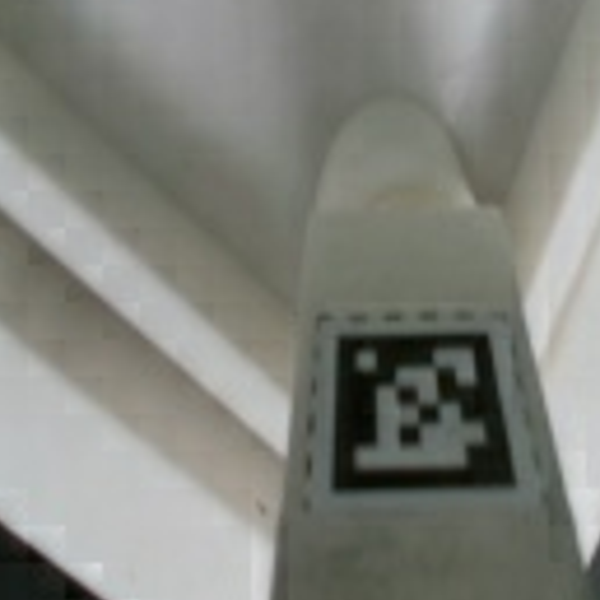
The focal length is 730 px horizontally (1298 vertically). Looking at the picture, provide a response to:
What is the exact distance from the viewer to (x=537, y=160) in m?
0.147

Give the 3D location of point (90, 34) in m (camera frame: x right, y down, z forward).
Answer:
(-0.041, -0.029, 0.150)

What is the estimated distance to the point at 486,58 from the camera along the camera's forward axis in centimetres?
14.9

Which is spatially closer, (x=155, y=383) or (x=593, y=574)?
(x=155, y=383)

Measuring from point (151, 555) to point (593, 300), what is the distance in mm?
86

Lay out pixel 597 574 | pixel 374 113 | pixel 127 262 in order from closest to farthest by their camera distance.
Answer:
pixel 127 262 → pixel 374 113 → pixel 597 574

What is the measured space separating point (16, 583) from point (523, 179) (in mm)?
125

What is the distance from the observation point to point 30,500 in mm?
136

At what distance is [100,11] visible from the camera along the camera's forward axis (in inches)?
5.89

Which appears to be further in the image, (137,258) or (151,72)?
(151,72)

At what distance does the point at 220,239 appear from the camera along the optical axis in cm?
15.7

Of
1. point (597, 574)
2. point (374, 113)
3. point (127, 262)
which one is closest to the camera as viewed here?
point (127, 262)

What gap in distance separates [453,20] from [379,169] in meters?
0.044

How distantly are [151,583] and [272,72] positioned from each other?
0.200 feet

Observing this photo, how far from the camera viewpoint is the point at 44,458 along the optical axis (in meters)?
0.135

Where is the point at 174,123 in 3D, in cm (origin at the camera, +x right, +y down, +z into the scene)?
(-2.5, -2.0, 15.3)

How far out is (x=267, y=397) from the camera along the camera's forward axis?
0.426 feet

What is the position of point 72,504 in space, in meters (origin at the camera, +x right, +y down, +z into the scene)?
(-0.041, 0.021, 0.137)

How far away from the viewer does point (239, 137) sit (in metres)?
0.154

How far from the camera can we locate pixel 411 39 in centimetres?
14.9

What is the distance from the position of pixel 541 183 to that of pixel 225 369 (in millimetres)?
65

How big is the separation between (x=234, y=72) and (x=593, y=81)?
0.229ft
